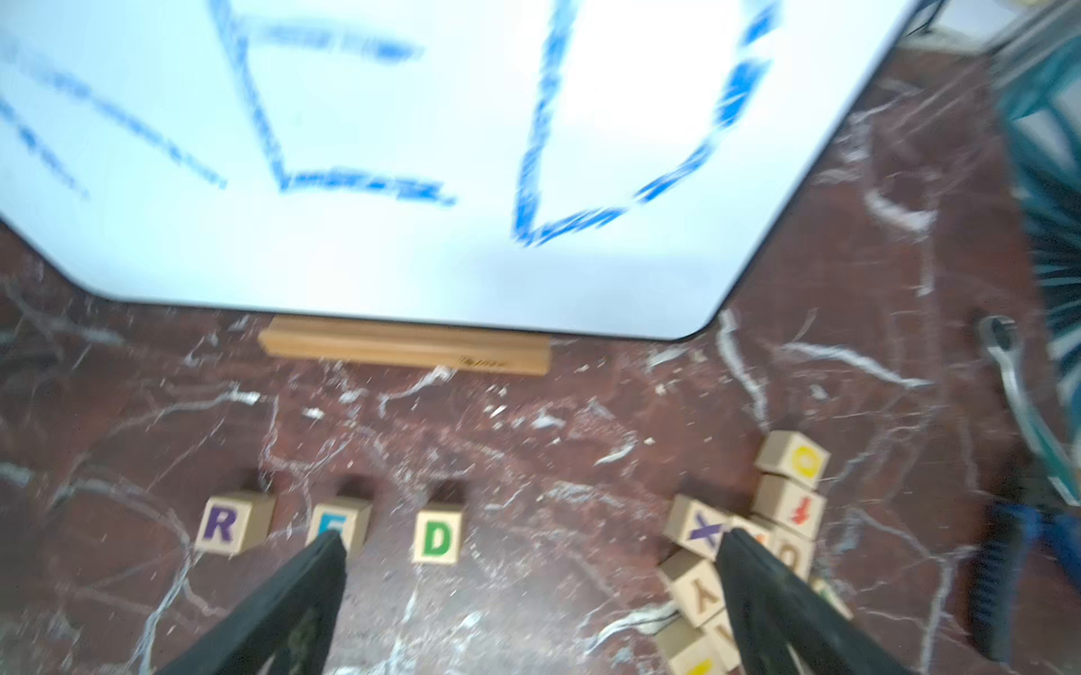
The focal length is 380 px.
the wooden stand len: 191 millimeters
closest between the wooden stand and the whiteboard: the whiteboard
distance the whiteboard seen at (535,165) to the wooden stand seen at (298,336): 186 millimeters
